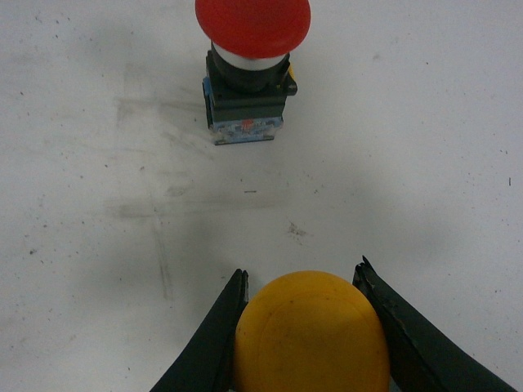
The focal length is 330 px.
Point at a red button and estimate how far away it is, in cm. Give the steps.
Pixel: (253, 28)
Opposite edges: (203, 29), (307, 29)
Size in pixels = 307 - 203 = 104 px
Physical size ≈ 3.3 cm
Depth = focal length · physical size / size in pixels = 330 · 3.3 / 104 = 10.5 cm
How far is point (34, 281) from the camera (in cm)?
14.1
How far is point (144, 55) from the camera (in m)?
0.178
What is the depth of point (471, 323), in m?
0.160
